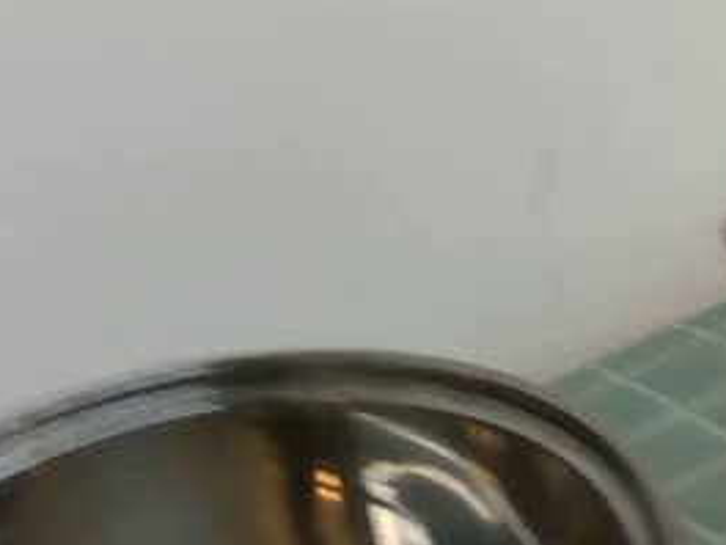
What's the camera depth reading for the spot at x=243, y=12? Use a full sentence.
The spot at x=243, y=12 lies at roughly 59.3 cm from the camera.
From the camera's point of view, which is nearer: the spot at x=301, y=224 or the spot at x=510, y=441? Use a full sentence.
The spot at x=301, y=224 and the spot at x=510, y=441 differ in depth, and the closer of them is the spot at x=510, y=441.
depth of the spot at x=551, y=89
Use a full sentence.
Looking through the camera, the spot at x=551, y=89 is about 66.6 cm away.
